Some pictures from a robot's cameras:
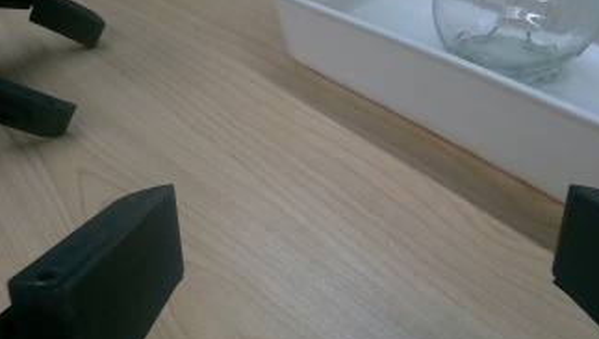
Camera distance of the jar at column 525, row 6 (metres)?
Around 0.215 m.
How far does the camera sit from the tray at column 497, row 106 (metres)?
Approximately 0.140 m.
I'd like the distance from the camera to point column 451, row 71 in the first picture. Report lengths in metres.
0.146 m from the camera.
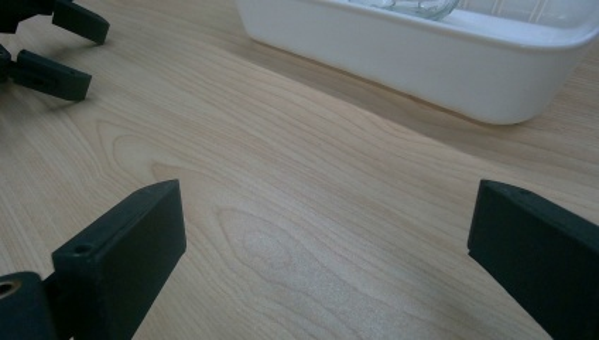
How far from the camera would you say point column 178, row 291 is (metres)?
Approximately 0.126 m.
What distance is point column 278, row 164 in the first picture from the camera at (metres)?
Approximately 0.194 m.
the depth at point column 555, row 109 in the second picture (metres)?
Looks like 0.163 m.
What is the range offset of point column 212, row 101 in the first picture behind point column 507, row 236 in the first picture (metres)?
Close to 0.086 m.
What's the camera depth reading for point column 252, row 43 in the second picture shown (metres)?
Looks like 0.255 m.
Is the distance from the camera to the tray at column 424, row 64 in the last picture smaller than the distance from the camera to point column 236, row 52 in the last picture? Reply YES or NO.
YES
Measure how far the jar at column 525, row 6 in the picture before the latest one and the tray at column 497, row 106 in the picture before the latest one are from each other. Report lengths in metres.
Roughly 0.116 m in a straight line.
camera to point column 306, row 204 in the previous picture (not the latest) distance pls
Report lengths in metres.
Close to 0.175 m.
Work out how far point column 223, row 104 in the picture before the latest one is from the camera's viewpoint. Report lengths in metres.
0.231 m from the camera.
